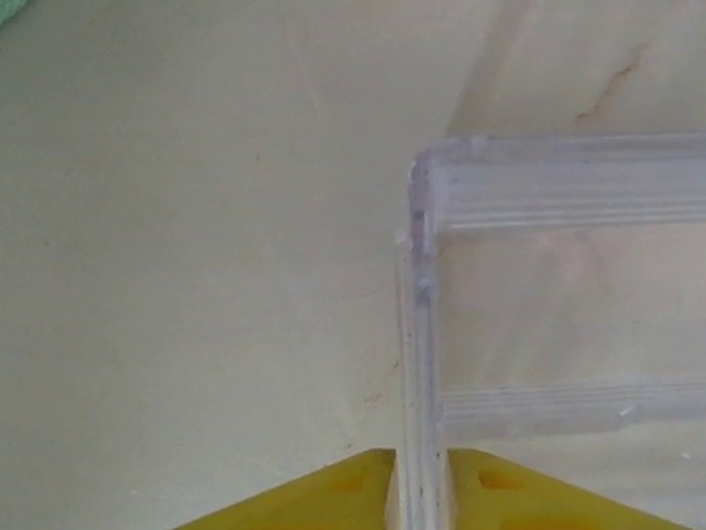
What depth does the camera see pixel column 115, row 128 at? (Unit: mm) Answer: 124 millimetres
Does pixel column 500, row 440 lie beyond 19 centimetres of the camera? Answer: no
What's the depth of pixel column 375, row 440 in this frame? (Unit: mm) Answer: 138 millimetres
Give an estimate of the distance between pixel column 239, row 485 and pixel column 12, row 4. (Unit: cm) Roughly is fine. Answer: 10 centimetres
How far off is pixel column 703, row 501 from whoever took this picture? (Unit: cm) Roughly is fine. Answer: 14 centimetres
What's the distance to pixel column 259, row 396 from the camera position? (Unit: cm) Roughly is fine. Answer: 14 centimetres
